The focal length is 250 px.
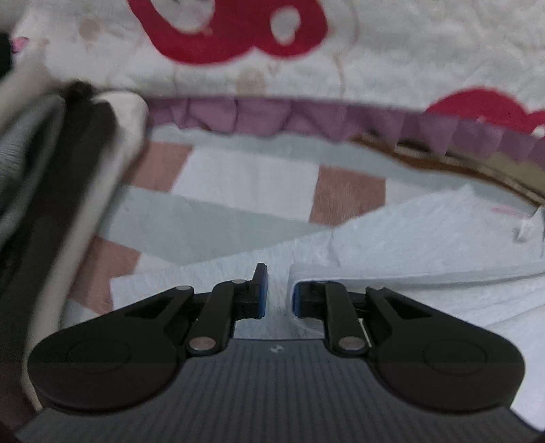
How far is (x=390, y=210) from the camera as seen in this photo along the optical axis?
0.671 ft

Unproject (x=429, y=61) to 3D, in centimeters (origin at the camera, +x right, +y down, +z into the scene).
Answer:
(13.9, -13.8, 16.7)

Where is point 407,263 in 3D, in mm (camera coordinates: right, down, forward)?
(106, 38, 182)

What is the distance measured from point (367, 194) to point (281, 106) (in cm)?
11.5

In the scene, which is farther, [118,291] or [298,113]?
[298,113]

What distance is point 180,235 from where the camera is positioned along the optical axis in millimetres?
199

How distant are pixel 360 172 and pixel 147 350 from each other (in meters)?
0.224

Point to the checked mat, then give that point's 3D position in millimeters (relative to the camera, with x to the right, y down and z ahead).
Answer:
(245,184), at (-25, -27, 224)

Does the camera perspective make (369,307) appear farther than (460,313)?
No

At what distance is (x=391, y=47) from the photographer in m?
0.173

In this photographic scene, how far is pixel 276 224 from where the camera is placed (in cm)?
20.3

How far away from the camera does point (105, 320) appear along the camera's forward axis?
62 mm

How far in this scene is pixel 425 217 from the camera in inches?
7.95

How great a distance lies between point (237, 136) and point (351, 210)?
0.446 ft

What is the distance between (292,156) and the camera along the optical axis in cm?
24.0

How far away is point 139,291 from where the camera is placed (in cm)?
17.1

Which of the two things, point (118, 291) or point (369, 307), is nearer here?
point (369, 307)

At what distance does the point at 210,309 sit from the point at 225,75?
0.214 meters
